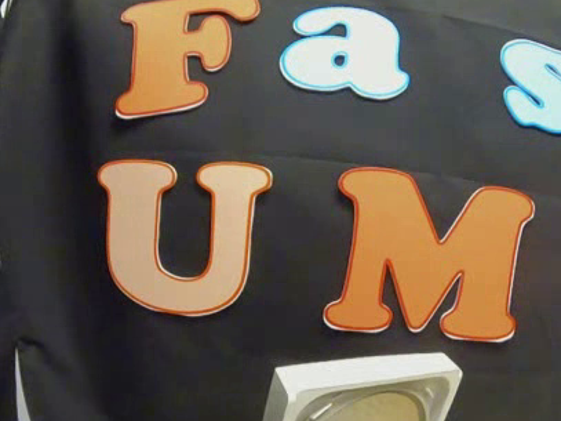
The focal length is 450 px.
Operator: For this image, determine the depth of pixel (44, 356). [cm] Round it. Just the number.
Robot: 80
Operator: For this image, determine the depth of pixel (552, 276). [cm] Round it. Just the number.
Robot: 71
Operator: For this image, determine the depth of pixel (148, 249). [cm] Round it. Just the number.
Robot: 79
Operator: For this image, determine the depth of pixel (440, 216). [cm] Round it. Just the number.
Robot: 73
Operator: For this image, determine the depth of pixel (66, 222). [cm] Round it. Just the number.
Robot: 84
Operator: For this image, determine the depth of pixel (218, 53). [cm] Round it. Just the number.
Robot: 80
